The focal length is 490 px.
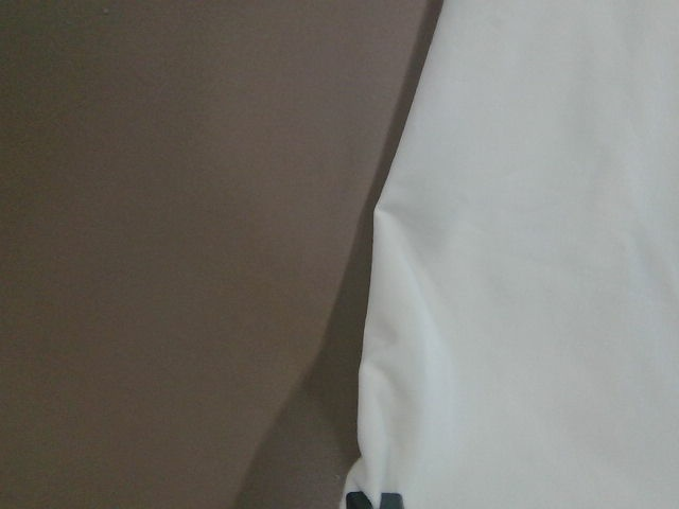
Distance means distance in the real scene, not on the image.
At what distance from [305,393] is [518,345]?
0.294 feet

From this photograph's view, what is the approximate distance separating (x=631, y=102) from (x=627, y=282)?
0.260 ft

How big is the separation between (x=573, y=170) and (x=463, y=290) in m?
0.072

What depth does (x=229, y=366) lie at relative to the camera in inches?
7.65

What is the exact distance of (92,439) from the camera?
0.188 meters

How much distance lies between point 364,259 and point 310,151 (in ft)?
0.161

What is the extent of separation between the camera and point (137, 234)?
19.2 centimetres

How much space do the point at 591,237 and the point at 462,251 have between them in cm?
5.8

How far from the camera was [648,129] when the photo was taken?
0.215 meters

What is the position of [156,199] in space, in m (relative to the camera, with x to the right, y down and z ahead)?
(-0.072, -0.023, 0.193)

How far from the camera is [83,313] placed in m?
0.189

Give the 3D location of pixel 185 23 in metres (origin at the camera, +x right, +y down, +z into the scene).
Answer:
(-0.061, -0.093, 0.196)

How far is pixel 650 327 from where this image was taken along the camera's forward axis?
210 mm

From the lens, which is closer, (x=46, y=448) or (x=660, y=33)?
(x=46, y=448)

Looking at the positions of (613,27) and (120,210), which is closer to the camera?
(120,210)

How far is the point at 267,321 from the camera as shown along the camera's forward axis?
0.197m

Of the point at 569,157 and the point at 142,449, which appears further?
the point at 569,157

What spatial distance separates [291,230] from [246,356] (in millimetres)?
53

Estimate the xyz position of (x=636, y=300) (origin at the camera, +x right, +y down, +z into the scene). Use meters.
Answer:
(0.127, 0.019, 0.211)

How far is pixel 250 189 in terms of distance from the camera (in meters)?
0.197

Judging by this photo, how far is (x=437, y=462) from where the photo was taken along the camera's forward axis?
18.9 centimetres
